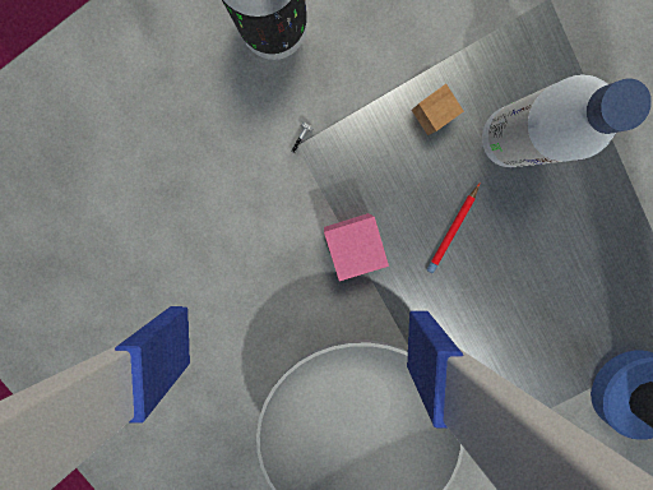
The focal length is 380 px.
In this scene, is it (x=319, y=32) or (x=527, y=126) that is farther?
(x=319, y=32)

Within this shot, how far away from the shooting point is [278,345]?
15.62 inches

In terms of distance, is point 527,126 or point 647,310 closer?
point 527,126

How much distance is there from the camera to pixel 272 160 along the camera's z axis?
14.54 inches

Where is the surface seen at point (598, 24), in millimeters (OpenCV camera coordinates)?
(252, -204, 353)

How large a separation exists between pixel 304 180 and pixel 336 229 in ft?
0.230

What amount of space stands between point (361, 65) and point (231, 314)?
0.275 m

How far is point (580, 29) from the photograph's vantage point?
35.4cm

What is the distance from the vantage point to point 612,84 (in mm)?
226

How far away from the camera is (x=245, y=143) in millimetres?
367

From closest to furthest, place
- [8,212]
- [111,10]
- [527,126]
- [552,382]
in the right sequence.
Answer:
1. [527,126]
2. [111,10]
3. [8,212]
4. [552,382]

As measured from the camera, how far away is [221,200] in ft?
1.230

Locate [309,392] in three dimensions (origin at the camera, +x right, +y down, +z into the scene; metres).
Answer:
(-0.018, 0.153, 0.396)

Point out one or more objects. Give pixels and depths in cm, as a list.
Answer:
- bolt [301, 135]: 35.8 cm
- bottle [564, 121]: 25.6 cm
- block [356, 246]: 33.5 cm
- pen [453, 230]: 37.1 cm
- bowl [352, 425]: 40.5 cm

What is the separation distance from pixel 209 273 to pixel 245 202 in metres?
0.081

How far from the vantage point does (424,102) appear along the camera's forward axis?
1.094 feet

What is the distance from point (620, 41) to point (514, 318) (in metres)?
0.279

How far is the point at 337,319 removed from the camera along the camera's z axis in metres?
0.393
